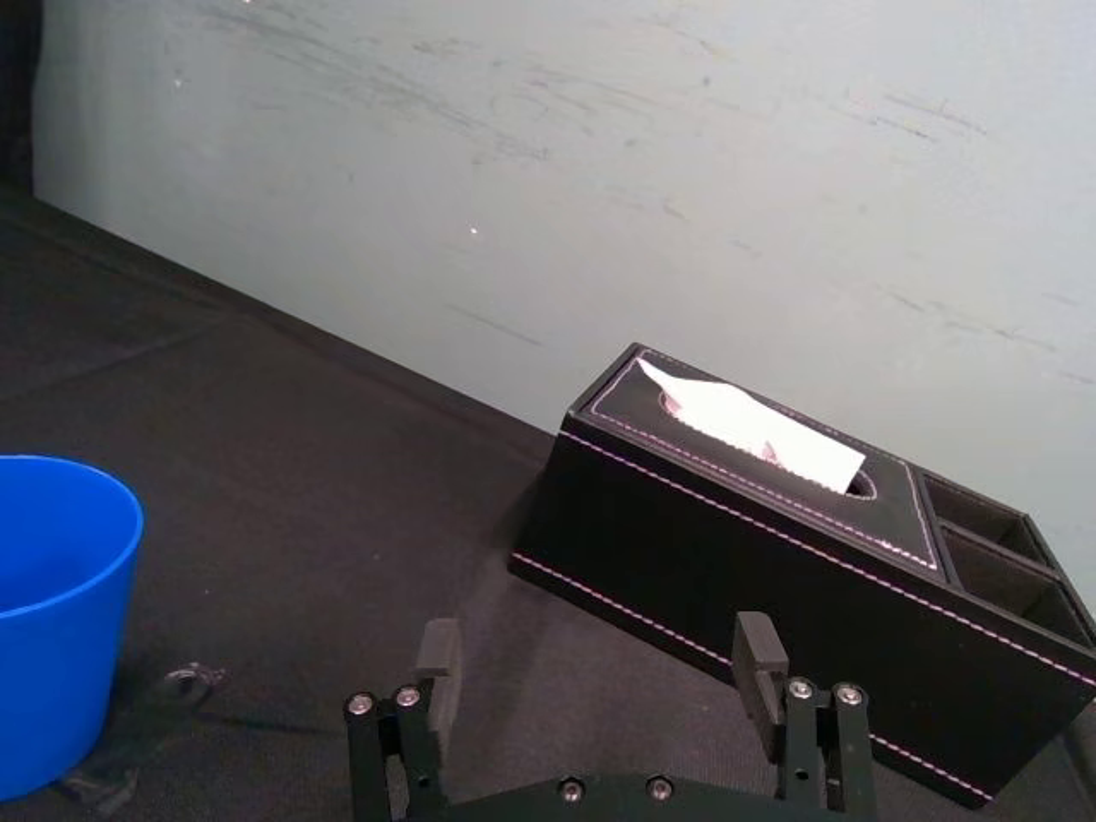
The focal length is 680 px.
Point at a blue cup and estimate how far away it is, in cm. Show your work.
Location: (71, 521)
Edges: (71, 463), (71, 766)
Size in the image = 766 - 463 = 303 px
Actual size ≈ 8.9 cm
Distance = focal length · actual size / size in the image = 680 · 8.9 / 303 = 20.0 cm
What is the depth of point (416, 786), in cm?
13.5
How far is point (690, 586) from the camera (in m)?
0.306
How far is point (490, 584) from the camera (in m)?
0.328
